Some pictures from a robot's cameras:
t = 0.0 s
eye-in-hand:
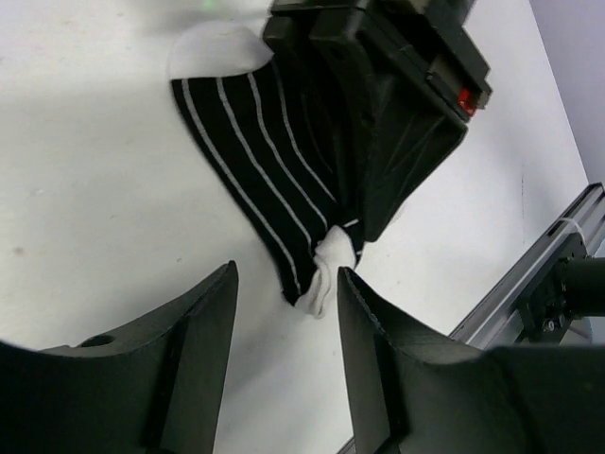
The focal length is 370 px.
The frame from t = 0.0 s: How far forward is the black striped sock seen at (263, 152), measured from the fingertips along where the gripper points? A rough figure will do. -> 8 cm
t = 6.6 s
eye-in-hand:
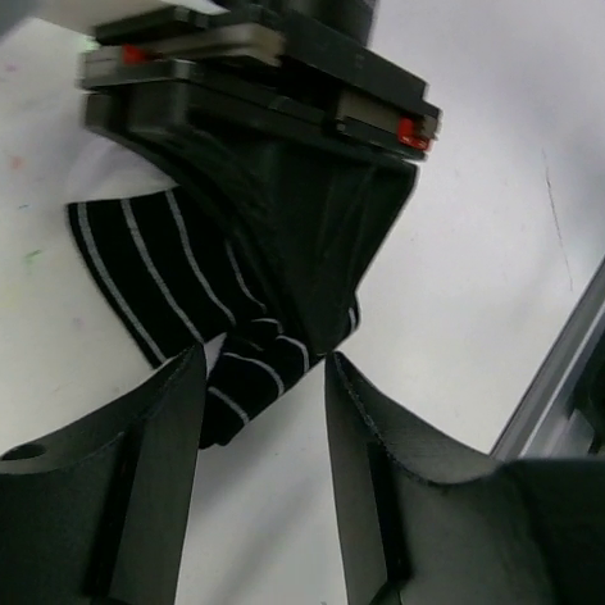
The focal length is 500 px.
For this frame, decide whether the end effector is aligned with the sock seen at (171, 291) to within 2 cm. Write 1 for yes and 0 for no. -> 0
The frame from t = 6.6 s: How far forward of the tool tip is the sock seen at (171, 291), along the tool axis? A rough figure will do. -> 5 cm
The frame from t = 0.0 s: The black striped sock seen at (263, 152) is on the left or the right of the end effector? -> left
